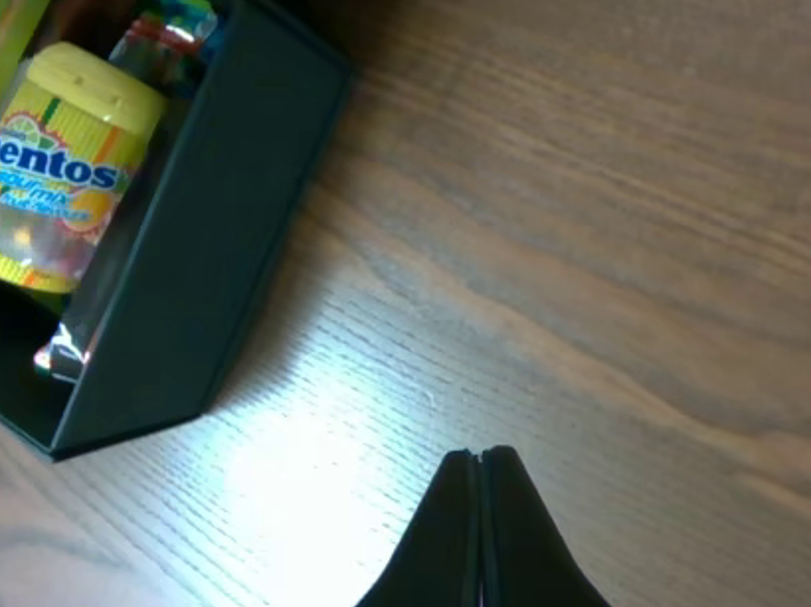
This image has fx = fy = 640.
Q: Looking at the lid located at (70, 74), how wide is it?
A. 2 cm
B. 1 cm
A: A
